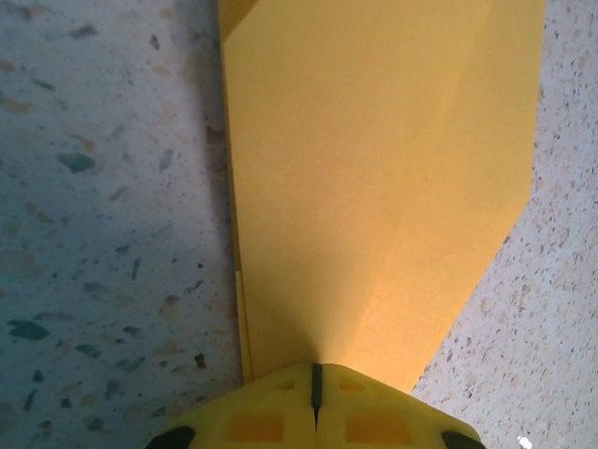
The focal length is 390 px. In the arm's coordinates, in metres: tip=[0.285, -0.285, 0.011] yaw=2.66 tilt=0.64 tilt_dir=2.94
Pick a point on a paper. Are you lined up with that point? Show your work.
Paper: pixel (383, 116)
Going straight down, the gripper lands at: (311, 379)
Gap right in the image ≈ 0.018 m
Gap up in the image ≈ 0.061 m
Image right, in the arm's axes = (cos(yaw), sin(yaw)) = (cos(2.66), sin(2.66)) = (-0.886, 0.463)
Image up, in the arm's axes = (-sin(yaw), cos(yaw)) = (-0.463, -0.886)
Move = gap right × image right + gap up × image up = 0.018 × (-0.886, 0.463) + 0.061 × (-0.463, -0.886) = (-0.044, -0.046) m
Goal = tip + move = (0.285, -0.285) + (-0.044, -0.046) = (0.241, -0.331) m
Length of the move = √((-0.044)² + (-0.046)²) = 0.064 m
Lined up (within 0.02 m)? 0.064 ≥ 0.02, so no
